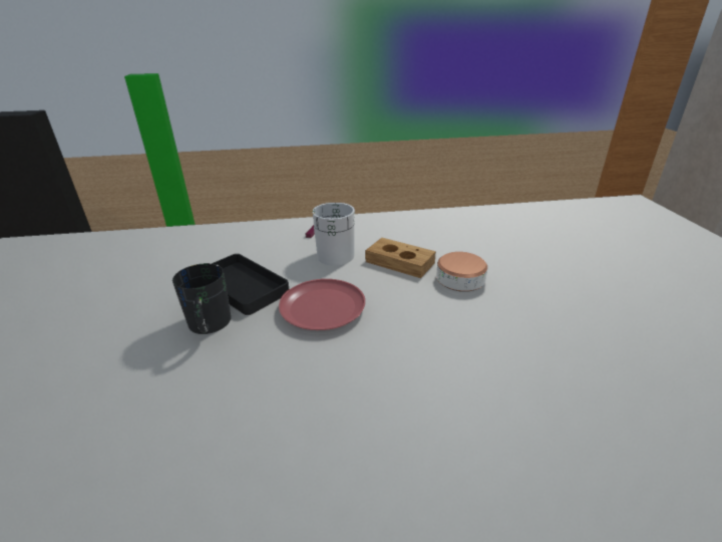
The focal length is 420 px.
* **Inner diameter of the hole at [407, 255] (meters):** 0.031
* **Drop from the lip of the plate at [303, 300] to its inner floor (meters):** 0.010
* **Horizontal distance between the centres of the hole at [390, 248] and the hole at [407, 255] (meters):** 0.040
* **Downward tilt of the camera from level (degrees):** 31
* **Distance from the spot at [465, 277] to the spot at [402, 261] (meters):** 0.118
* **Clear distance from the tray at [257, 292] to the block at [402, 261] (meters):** 0.161
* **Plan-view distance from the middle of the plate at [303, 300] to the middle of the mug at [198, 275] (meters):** 0.175
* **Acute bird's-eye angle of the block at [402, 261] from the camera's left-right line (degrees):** 32
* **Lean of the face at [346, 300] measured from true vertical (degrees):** 89
